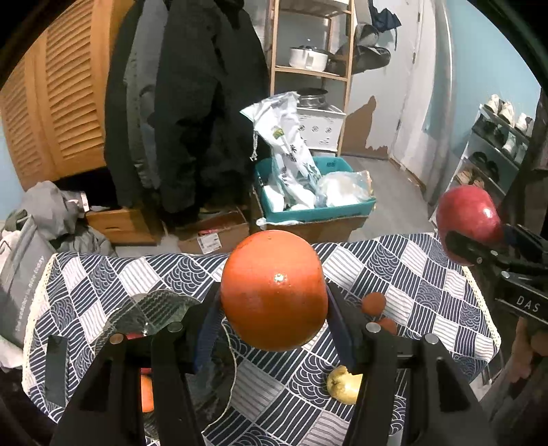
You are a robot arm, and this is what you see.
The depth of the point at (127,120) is 39.6 cm.
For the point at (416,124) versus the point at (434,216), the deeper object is the point at (416,124).
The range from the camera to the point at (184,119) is 41.1 cm.
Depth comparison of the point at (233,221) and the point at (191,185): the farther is the point at (233,221).
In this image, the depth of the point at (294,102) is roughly 55.5 cm.
